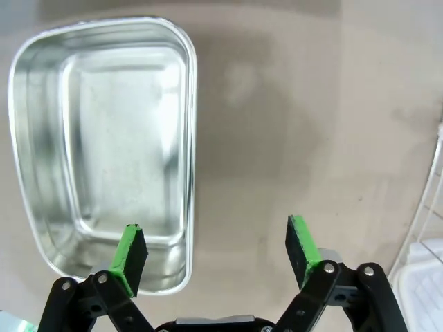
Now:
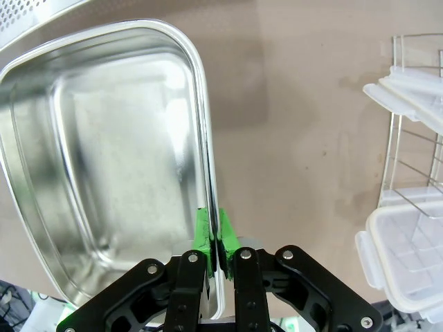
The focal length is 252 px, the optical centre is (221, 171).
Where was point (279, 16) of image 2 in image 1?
[336, 13]
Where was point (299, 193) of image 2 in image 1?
[320, 243]
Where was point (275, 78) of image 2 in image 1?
[321, 94]
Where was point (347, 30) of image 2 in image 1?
[408, 49]
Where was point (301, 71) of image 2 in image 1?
[354, 91]
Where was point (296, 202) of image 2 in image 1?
hidden
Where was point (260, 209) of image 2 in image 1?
[270, 260]
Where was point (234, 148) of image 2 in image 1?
[251, 182]
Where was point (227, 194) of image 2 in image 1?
[231, 239]
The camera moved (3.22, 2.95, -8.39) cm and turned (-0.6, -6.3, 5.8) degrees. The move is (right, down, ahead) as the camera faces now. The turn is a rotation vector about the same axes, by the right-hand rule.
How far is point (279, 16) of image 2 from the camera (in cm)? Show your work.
Match in image 1: (336, 13)
Lens distortion: too large to triangulate
Estimated depth ≈ 22.7 cm
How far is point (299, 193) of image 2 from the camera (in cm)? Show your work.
Match in image 1: (320, 243)
Lens distortion: too large to triangulate
Estimated depth ≈ 29.7 cm
